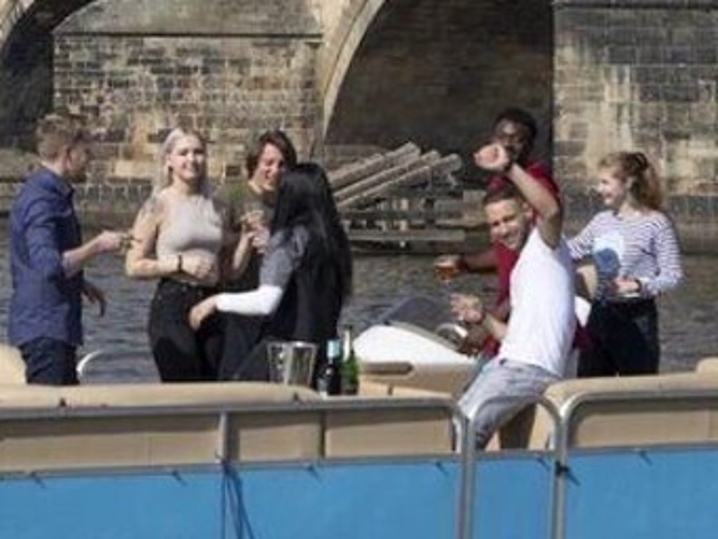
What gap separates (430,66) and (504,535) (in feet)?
103

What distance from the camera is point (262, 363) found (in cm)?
867

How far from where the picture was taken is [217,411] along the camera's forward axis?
7.54 m

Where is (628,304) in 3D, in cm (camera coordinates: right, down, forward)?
(88, 11, 984)

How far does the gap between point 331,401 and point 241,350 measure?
4.33 feet

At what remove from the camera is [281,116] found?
128ft

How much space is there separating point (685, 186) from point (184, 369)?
2004 centimetres

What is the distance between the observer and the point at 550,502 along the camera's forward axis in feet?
26.5

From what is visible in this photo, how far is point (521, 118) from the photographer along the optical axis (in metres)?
9.11

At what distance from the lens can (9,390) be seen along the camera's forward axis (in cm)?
763

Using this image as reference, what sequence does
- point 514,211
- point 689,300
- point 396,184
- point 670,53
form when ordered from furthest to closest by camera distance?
point 396,184, point 670,53, point 689,300, point 514,211

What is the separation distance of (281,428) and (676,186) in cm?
2158

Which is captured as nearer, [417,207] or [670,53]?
[670,53]

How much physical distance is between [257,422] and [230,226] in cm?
178

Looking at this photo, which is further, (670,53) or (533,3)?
(533,3)

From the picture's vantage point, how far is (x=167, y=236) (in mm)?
9175

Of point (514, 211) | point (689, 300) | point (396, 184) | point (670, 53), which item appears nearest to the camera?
point (514, 211)

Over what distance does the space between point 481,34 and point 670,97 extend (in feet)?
33.6

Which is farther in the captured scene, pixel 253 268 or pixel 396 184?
pixel 396 184

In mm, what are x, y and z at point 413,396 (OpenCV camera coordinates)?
(144, 335, 7958)

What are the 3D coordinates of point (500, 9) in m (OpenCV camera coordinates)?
(1.80, -3.31, 38.45)

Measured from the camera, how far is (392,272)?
93.9ft

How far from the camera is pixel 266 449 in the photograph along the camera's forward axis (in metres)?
7.66
